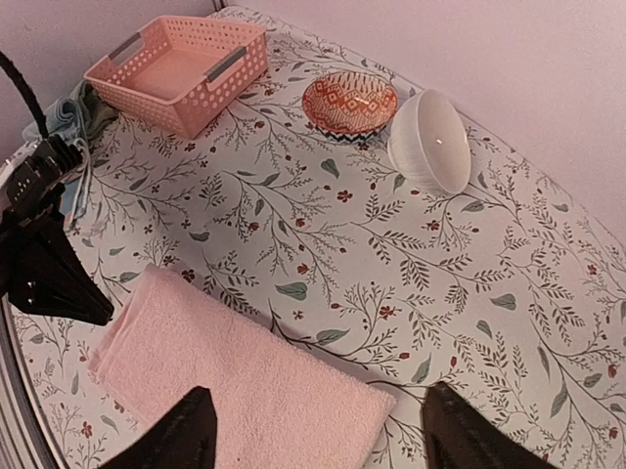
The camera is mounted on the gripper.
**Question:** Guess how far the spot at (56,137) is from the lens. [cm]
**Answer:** 14.1 centimeters.

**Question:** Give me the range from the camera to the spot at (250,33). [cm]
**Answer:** I'd say 47.0 centimeters.

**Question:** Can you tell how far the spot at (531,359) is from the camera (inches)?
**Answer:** About 10.9 inches from the camera.

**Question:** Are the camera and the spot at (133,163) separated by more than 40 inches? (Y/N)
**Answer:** N

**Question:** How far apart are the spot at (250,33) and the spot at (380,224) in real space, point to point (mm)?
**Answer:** Best guess: 375 millimeters.

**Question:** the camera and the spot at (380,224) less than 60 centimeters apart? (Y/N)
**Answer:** Y

